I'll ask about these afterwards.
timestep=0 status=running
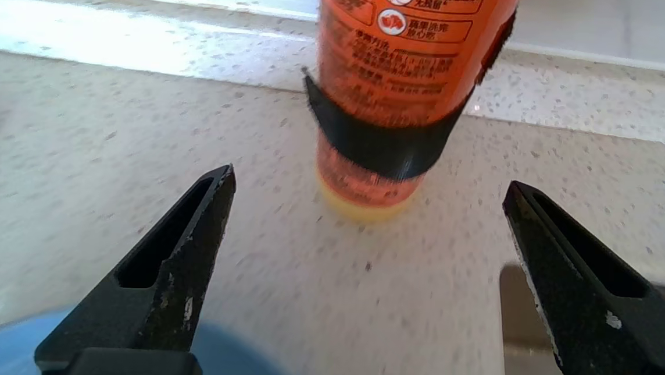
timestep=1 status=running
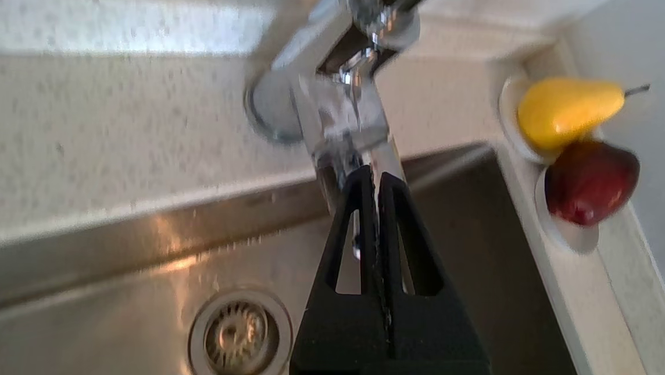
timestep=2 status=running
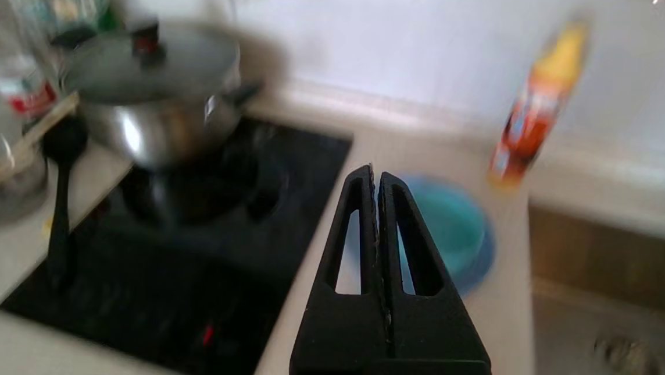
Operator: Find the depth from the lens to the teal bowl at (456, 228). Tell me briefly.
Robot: Maybe 0.514 metres.
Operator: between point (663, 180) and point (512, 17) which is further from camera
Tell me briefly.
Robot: Point (663, 180), it's more distant.
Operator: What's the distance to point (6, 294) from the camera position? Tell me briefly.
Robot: About 0.460 metres.
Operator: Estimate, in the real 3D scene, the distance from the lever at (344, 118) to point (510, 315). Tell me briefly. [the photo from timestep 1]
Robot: It comes to 0.372 metres.
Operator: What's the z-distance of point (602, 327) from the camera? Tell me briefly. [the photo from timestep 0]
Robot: Approximately 0.072 metres.
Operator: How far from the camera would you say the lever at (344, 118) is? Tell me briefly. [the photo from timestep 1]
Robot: Its depth is about 0.203 metres.
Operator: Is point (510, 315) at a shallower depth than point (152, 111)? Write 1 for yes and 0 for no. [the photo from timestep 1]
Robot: 0
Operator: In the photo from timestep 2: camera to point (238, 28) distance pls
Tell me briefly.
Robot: It's roughly 0.666 metres from the lens.
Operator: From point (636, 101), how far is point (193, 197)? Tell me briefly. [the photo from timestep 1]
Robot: My estimate is 0.476 metres.
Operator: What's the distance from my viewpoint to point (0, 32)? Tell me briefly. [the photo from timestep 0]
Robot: Around 0.240 metres.
